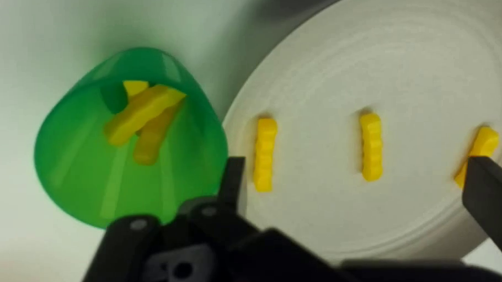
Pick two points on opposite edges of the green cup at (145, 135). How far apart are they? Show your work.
True size ~ 7.8 cm
Edge pixels: (46, 193), (207, 99)
Size in pixels = sqrt((207 - 46)**2 + (193 - 99)**2) = 186 px
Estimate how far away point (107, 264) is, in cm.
9.3
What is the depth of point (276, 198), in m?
0.292
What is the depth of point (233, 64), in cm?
24.3
